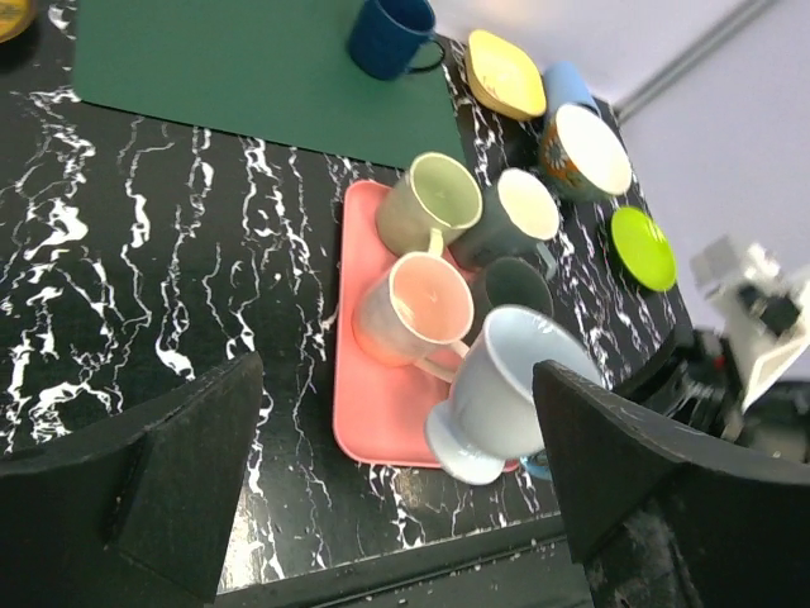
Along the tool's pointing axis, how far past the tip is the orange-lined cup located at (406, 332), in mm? 171 mm
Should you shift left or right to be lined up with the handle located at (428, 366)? right
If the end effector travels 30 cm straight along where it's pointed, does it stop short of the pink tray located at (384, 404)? no
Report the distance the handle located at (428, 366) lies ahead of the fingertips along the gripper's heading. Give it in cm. 18.8 cm
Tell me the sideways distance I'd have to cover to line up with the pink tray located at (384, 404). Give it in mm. 21 mm left
